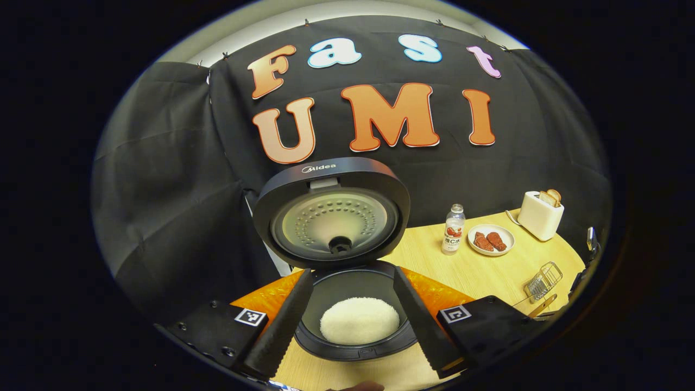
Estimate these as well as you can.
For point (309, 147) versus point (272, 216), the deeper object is point (309, 147).
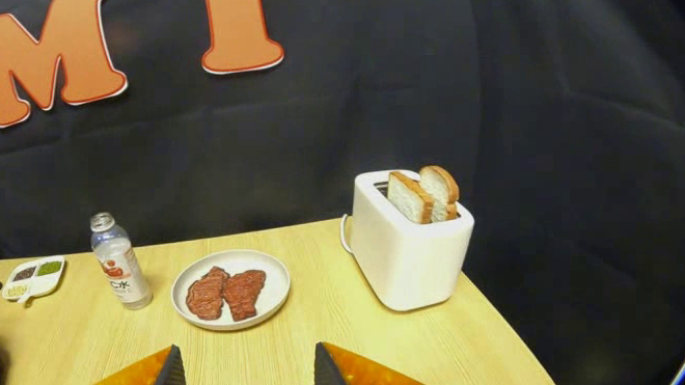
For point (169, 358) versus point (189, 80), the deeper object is point (189, 80).
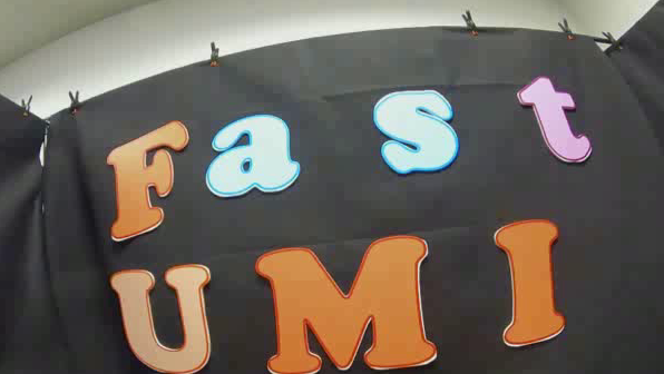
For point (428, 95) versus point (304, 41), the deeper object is point (304, 41).
